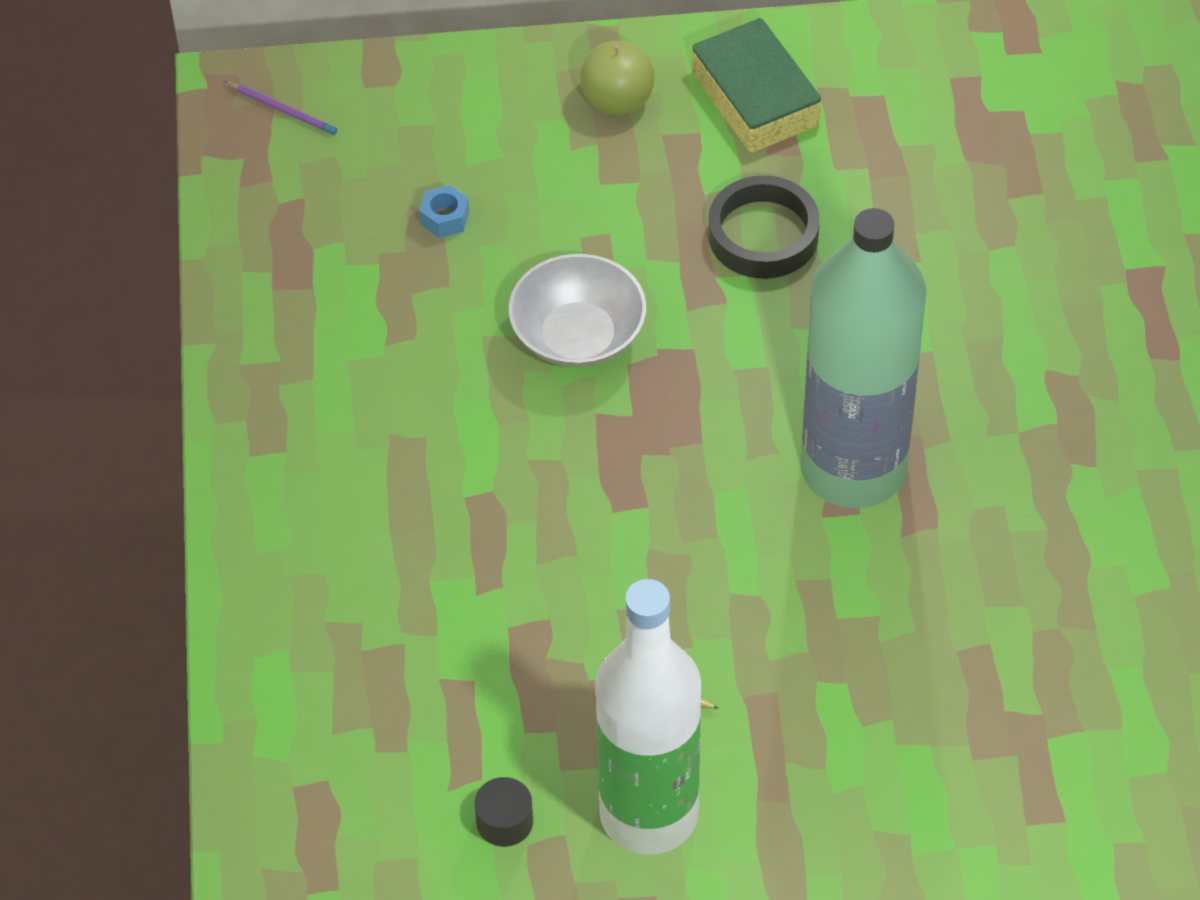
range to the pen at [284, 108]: 9 feet
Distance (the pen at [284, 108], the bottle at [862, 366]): 2 feet
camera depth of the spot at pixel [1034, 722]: 8 feet
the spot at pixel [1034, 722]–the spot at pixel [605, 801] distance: 1 foot
